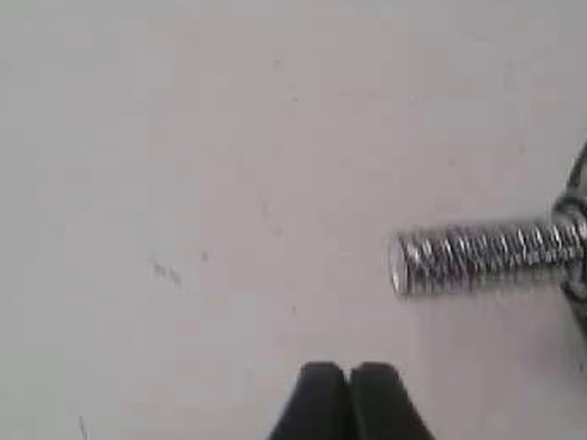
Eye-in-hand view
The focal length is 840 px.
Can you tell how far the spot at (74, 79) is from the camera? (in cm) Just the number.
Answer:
40.3
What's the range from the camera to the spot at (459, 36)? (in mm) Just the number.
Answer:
462
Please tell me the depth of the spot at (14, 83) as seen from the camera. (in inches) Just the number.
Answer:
15.6
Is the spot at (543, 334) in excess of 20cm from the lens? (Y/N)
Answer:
Y
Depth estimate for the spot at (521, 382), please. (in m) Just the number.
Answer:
0.293
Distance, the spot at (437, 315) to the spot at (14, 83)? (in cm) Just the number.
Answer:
22.4
